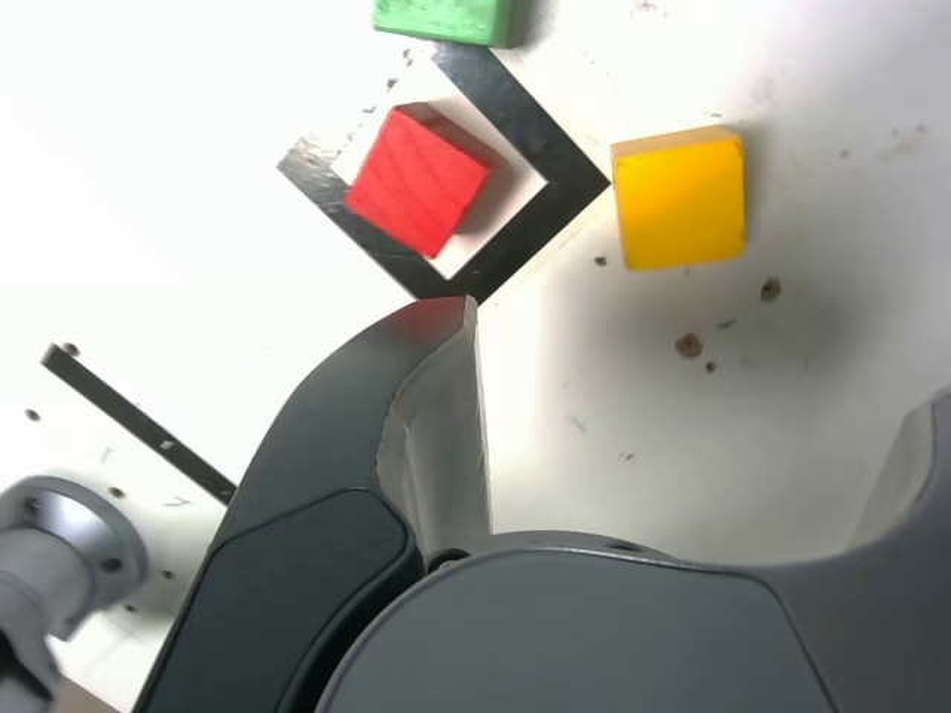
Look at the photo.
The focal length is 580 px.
the red cube @ (418, 184) est. width:
4.0 cm
depth at the yellow cube @ (678, 181):
19.0 cm
the red cube @ (418, 184) z-depth:
20.7 cm
the straight black strip @ (75, 375) camera depth:
32.7 cm
